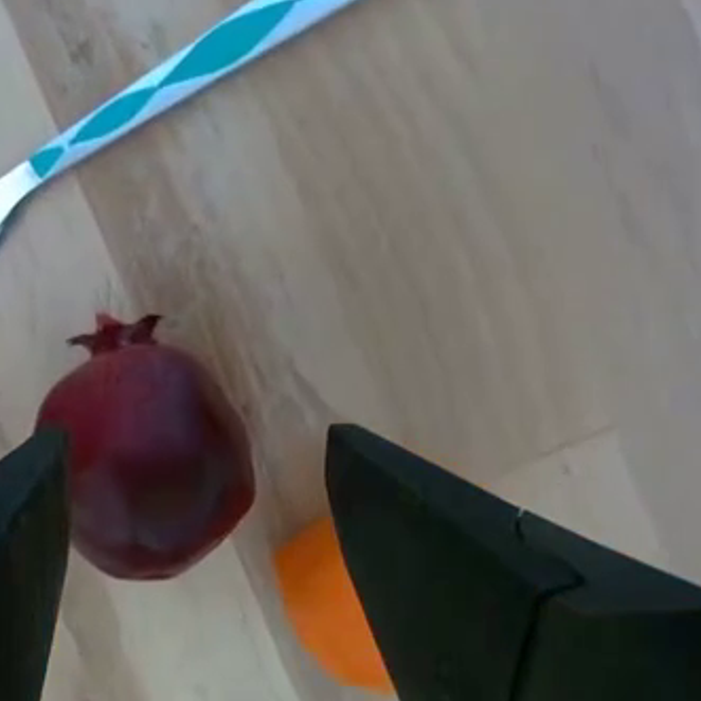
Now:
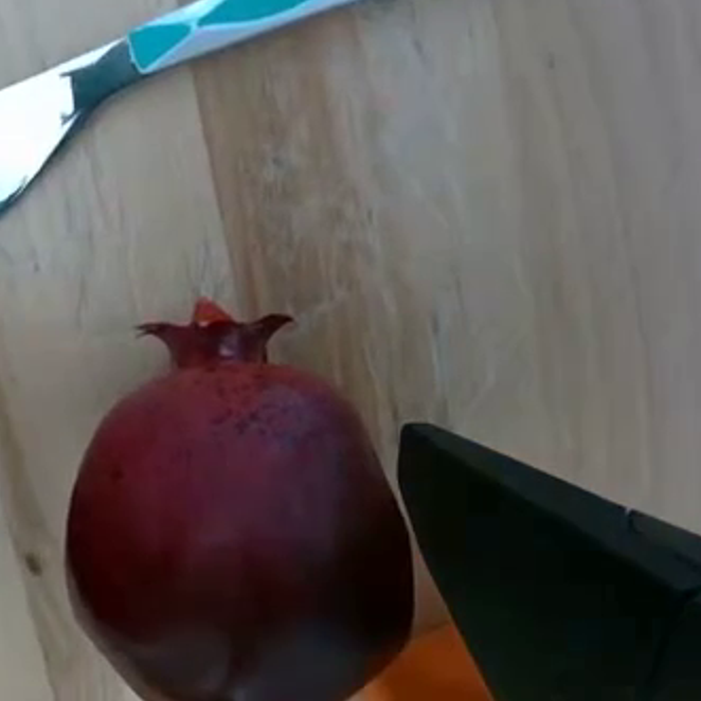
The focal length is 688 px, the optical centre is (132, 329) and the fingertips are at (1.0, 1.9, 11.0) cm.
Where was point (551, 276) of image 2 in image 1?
[337, 256]
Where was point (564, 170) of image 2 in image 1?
[328, 187]
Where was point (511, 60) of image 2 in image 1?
[276, 125]
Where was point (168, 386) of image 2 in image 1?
[86, 368]
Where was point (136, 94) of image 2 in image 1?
[40, 195]
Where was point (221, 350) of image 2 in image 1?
[120, 342]
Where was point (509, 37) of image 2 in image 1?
[272, 112]
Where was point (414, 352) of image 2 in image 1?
[261, 324]
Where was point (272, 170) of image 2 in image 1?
[140, 225]
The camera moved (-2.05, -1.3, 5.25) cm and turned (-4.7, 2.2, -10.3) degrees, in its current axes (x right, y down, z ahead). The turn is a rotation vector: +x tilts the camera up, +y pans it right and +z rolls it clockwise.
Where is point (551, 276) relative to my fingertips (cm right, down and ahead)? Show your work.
Match in image 1: (337, 256)
Lens distortion: small
Corrected for the turn = (337, 256) rotated by (4.7, -2.2, 10.3) degrees = (325, 235)
Disparity in x = 325 − 551 = -226 px
Pixels from centre = 325 − 132 = 193 px
Depth = (focal length × move right − pixels from centre × move ahead) / disparity = (688 × (-2.05) − 193 × 5.25) / (-226) = (-1410.4 − 1013.25) / (-226) = -2423.65 / (-226) = 10.7 cm
Right of the camera = (x − centre x) × depth / focal length = (551 − 132) × 10.7 / 688 = 6.5 cm
Down from the camera = (y − centre y) × depth / focal length = (276 − 329) × 10.7 / 688 = -0.8 cm
From the fingertips = (right, down, depth) − fingertips = (6.5, -0.8, 10.7) − (1.0, 1.9, 11.0) = (5.5, -2.7, -0.3) cm
Between the fingers? no
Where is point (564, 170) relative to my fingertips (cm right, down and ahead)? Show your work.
Match in image 1: (328, 187)
Lens distortion: small
Corrected for the turn = (328, 187) rotated by (4.7, -2.2, 10.3) degrees = (331, 165)
Disparity in x = 331 − 564 = -233 px
Pixels from centre = 331 − 132 = 199 px
Depth = (focal length × move right − pixels from centre × move ahead) / disparity = (688 × (-2.05) − 199 × 5.25) / (-233) = (-1410.4 − 1044.75) / (-233) = -2455.15 / (-233) = 10.5 cm
Right of the camera = (x − centre x) × depth / focal length = (564 − 132) × 10.5 / 688 = 6.6 cm
Down from the camera = (y − centre y) × depth / focal length = (170 − 329) × 10.5 / 688 = -2.4 cm
From the fingertips = (right, down, depth) − fingertips = (6.6, -2.4, 10.5) − (1.0, 1.9, 11.0) = (5.6, -4.3, -0.5) cm
Between the fingers? no
